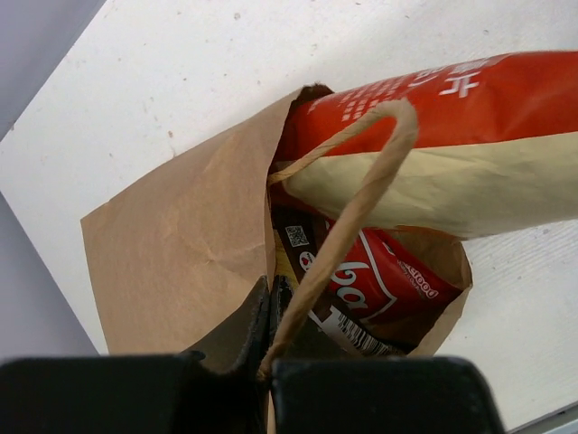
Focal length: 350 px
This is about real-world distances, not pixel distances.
Pixel x=123, y=388 and pixel x=357, y=417 sit about 2.1 centimetres from each other.
From pixel x=131, y=143 to pixel x=84, y=137 it is 8.5 centimetres.
The image puts pixel x=84, y=137 at a depth of 49.9 centimetres.
By my estimate, pixel x=357, y=417 is 3.0 centimetres from the camera.
